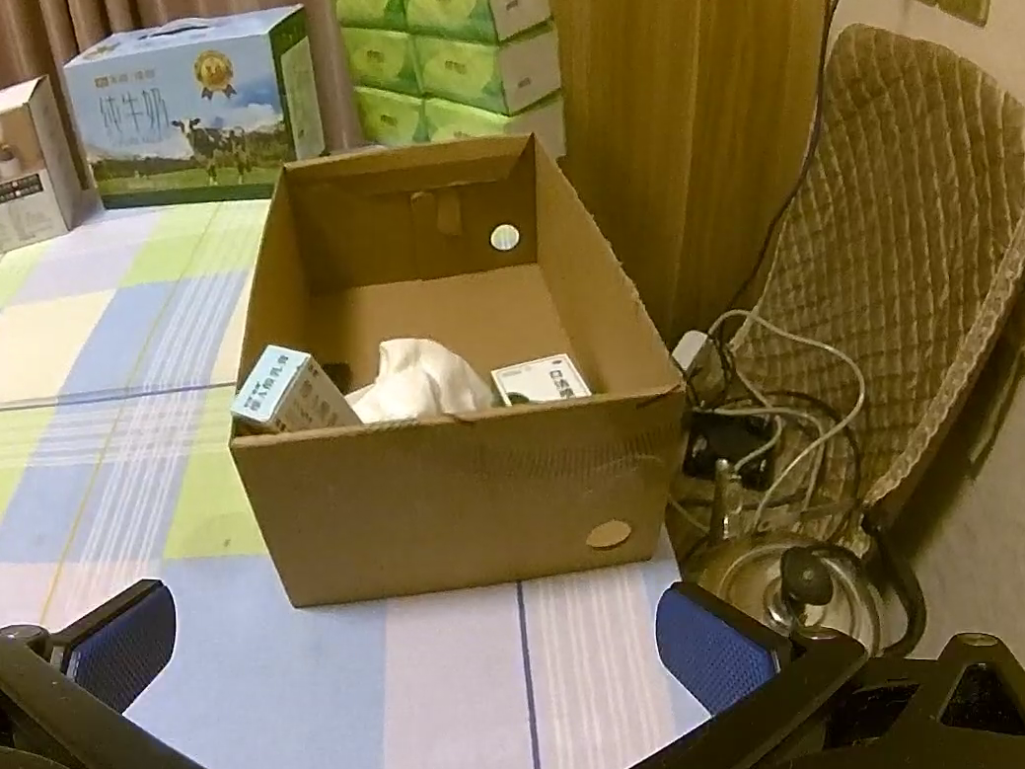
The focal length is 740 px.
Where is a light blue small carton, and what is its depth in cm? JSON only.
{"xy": [292, 400], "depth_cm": 33.9}
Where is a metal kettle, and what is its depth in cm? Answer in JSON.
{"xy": [794, 576], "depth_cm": 51.2}
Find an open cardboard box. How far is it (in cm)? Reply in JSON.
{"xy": [447, 506], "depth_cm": 36.6}
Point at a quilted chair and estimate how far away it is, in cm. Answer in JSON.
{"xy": [912, 242], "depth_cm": 66.1}
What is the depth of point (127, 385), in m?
0.601
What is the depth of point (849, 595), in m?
0.515
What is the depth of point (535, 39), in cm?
70.6
